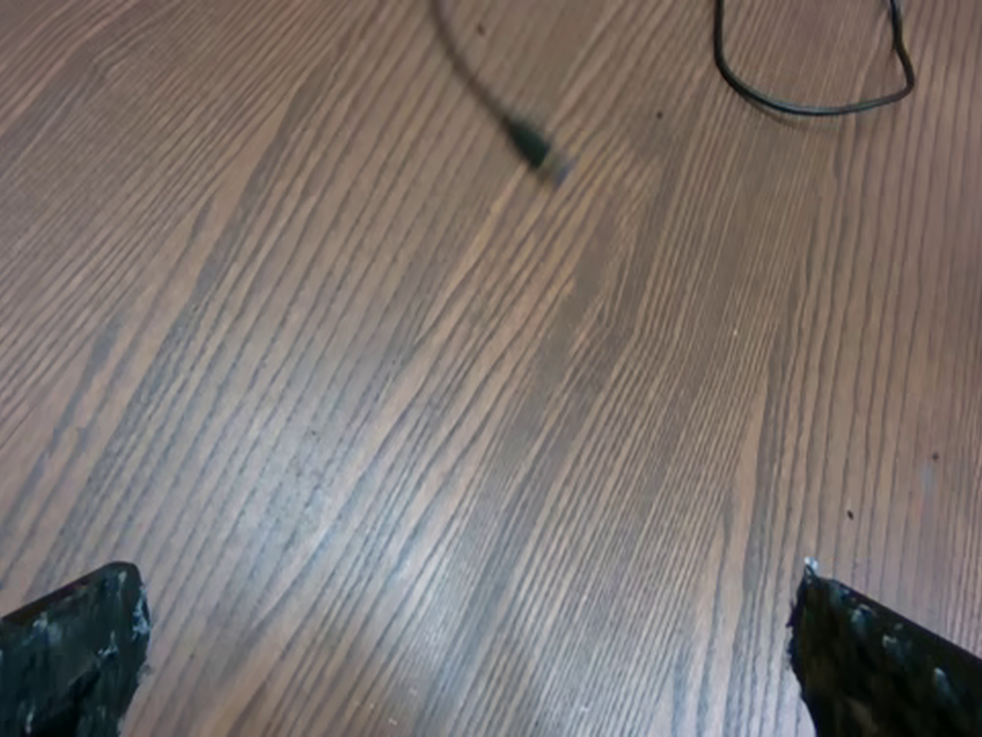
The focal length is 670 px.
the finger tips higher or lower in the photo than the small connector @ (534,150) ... lower
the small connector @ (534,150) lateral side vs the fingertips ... right
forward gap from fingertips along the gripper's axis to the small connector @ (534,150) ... 307 millimetres
